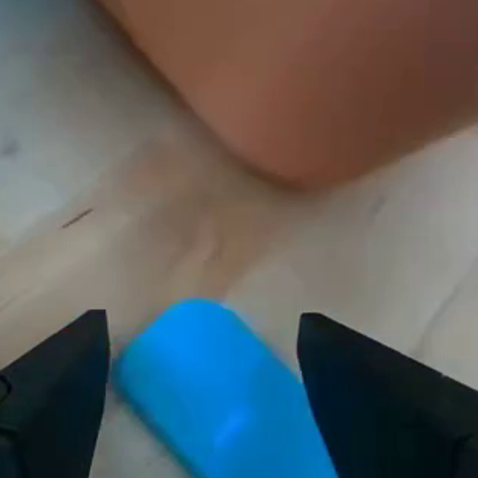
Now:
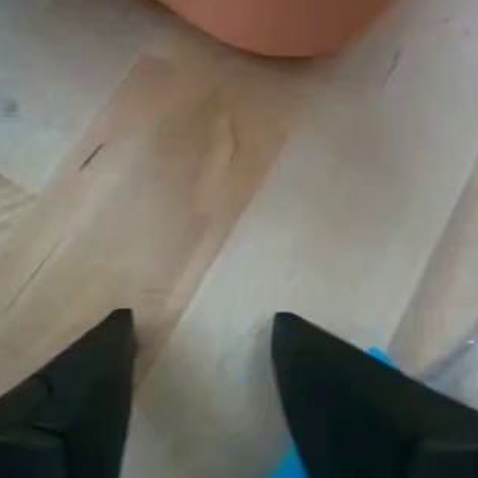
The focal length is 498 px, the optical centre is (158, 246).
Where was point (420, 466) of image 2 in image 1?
on the gripper
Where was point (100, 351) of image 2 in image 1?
on the gripper
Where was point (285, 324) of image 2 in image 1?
on the gripper
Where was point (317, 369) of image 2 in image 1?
on the gripper
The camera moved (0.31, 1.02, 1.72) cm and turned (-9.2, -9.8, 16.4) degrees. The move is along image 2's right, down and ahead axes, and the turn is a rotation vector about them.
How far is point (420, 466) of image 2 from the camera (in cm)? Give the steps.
Same point in image 1: it moves with the camera, so can't triangulate
Depth ≈ 5.5 cm
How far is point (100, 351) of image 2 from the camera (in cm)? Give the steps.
Same point in image 1: it moves with the camera, so can't triangulate
Depth ≈ 7.8 cm
